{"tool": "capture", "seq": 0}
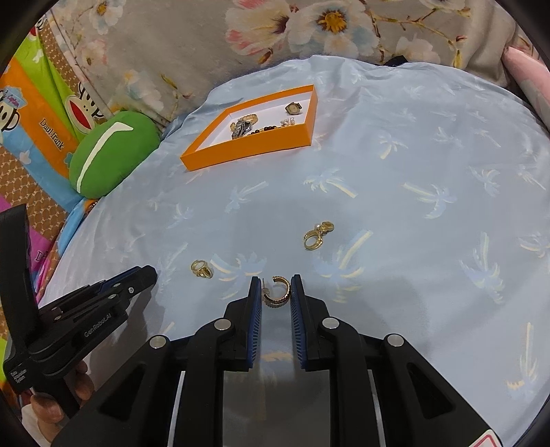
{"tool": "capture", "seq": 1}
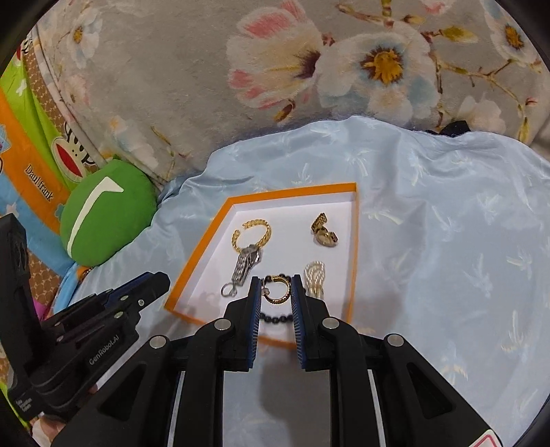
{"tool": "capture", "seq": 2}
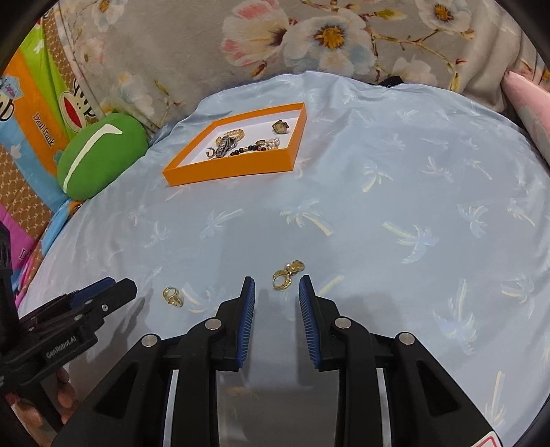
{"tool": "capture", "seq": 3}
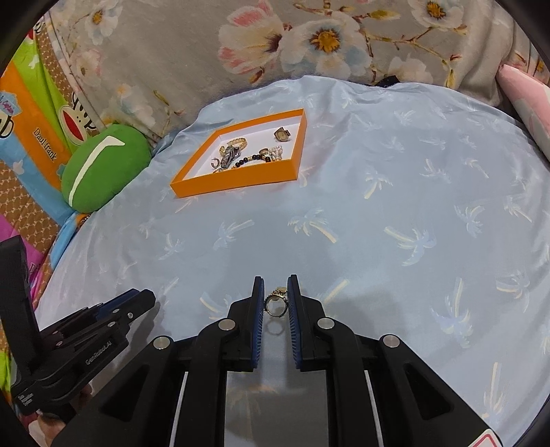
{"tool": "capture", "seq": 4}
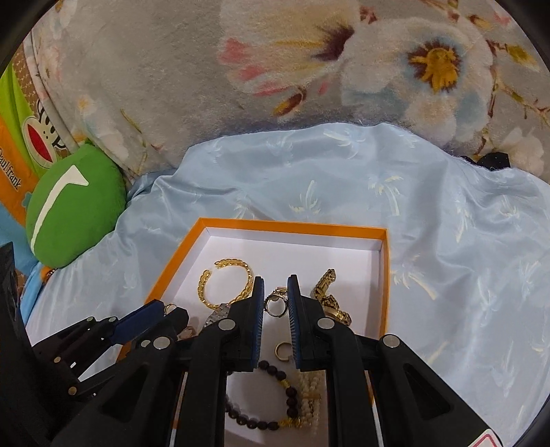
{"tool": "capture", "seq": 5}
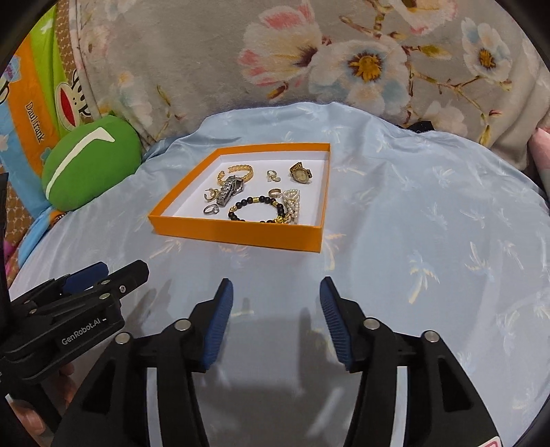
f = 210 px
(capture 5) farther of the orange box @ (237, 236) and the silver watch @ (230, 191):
The silver watch.
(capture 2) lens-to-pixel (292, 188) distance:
22.5 cm.
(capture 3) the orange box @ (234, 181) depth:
28.3 cm.
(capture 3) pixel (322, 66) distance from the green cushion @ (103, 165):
67.2 cm.
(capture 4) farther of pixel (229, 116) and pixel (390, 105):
Pixel (229, 116).
